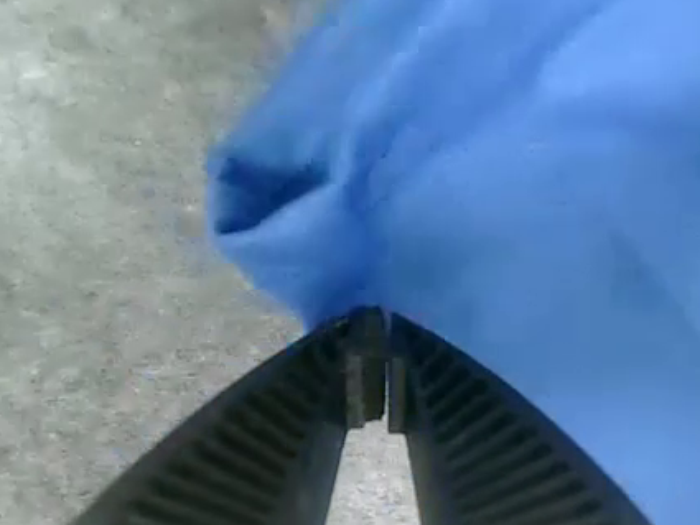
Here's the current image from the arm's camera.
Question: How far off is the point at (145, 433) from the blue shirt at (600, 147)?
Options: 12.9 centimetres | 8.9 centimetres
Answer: 12.9 centimetres

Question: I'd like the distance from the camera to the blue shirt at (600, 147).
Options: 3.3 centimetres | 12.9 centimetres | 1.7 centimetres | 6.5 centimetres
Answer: 12.9 centimetres

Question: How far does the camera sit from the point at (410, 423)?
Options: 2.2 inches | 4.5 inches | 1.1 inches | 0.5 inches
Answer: 4.5 inches

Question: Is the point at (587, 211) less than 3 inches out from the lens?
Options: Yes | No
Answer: No

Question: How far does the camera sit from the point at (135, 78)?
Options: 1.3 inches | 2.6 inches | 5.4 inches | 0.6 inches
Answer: 5.4 inches

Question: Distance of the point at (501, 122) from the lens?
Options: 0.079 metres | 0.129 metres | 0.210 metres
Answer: 0.129 metres

